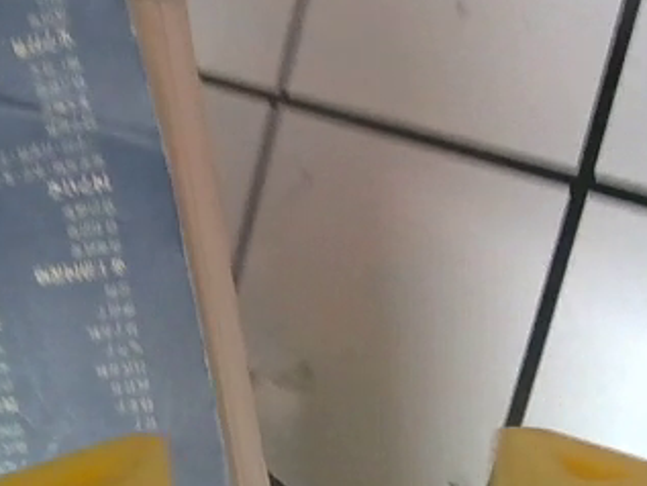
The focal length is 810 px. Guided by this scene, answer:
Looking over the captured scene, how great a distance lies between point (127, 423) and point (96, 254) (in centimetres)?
2.8

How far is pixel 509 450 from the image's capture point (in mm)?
85

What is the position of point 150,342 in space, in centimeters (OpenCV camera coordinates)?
(-2.8, 1.6, 12.9)

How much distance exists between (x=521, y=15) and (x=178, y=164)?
0.089 meters

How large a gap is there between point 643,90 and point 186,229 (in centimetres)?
9.1

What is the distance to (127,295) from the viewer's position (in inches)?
5.07

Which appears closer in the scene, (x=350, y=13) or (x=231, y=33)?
(x=350, y=13)

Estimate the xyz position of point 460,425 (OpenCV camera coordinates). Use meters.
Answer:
(0.030, 0.040, 0.180)

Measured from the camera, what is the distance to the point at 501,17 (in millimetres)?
177

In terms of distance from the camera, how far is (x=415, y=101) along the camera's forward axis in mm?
193

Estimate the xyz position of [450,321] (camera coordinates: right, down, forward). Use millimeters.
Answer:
(28, 17, 184)

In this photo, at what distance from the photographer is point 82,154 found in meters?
0.126

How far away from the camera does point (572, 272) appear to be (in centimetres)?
16.2

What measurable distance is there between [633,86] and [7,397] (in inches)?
5.00

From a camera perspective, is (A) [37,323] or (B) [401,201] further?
(B) [401,201]

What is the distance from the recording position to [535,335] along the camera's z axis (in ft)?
0.550

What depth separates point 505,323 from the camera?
17.3 cm

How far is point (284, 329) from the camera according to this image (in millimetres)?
224

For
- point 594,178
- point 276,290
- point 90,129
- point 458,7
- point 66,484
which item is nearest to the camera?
point 66,484

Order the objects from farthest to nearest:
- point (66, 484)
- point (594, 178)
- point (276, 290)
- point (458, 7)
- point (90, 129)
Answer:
point (276, 290) → point (458, 7) → point (594, 178) → point (90, 129) → point (66, 484)

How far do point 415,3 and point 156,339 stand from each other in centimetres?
11.1

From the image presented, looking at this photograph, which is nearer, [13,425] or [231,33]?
[13,425]

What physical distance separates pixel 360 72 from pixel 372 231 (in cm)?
4.2
